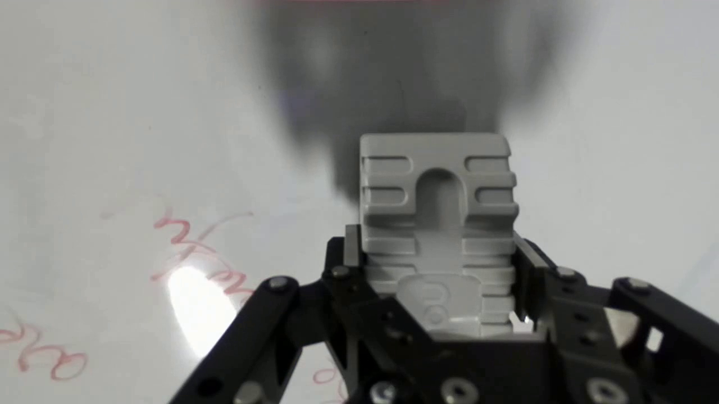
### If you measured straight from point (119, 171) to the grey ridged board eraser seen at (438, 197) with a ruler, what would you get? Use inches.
5.3 in.

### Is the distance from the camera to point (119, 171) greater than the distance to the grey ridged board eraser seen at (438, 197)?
Yep.

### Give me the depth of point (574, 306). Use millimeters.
102 mm.

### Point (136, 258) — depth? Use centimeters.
18.9 cm.

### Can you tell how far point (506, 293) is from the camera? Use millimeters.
146 mm.

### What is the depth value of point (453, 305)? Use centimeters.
14.5 cm.

